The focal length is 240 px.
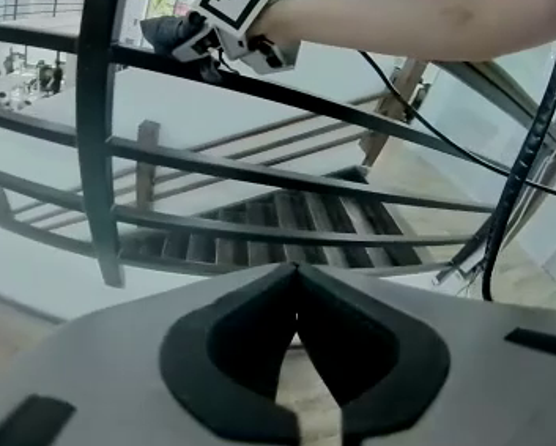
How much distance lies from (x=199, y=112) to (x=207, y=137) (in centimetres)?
22.8

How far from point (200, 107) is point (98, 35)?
1.613 meters

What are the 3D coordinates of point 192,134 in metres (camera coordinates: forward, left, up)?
(1.820, 0.720, 0.699)

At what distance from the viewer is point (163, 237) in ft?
7.225

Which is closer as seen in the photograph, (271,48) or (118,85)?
(271,48)

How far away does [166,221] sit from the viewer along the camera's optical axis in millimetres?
499

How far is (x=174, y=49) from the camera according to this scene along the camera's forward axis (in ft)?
0.831

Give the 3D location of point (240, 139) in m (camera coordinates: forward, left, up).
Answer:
(1.886, 0.326, 0.684)

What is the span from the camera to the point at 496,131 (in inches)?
85.01

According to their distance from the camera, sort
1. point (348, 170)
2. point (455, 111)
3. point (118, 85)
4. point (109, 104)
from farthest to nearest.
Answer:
1. point (455, 111)
2. point (348, 170)
3. point (118, 85)
4. point (109, 104)

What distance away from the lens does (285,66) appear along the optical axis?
271 mm

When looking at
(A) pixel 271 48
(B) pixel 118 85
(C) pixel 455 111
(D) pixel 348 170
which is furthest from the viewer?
(C) pixel 455 111

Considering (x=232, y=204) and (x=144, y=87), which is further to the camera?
(x=232, y=204)

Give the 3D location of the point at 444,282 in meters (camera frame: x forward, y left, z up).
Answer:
(1.094, -0.835, -0.353)

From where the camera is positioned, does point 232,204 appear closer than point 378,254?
No

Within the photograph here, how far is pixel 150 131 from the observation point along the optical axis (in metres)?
1.673

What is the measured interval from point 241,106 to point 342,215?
1.180 meters

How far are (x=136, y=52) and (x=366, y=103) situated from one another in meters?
1.928

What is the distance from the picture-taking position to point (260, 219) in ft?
6.879

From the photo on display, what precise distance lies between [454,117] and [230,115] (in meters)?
3.210

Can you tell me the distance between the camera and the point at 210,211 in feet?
7.502

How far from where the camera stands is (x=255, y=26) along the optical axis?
0.207m

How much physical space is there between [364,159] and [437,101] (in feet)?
7.223
